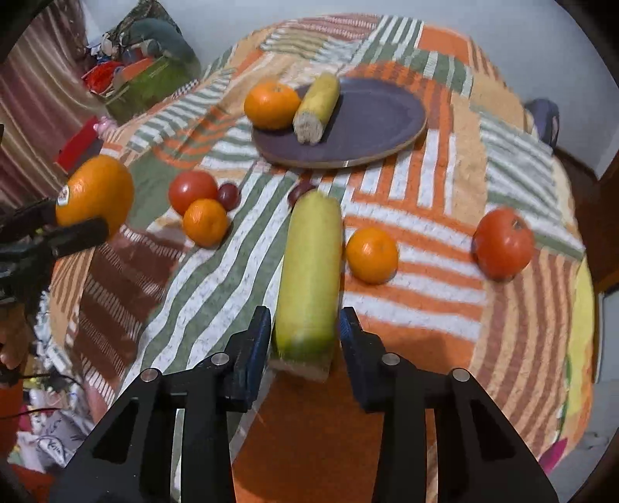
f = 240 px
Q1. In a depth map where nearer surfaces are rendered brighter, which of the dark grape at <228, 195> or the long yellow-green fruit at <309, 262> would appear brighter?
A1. The long yellow-green fruit

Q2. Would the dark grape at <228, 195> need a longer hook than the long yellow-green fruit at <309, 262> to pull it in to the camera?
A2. Yes

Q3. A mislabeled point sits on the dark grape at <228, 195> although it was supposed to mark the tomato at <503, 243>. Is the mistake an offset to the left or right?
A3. Left

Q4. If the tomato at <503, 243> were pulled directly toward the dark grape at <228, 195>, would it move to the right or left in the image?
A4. Left

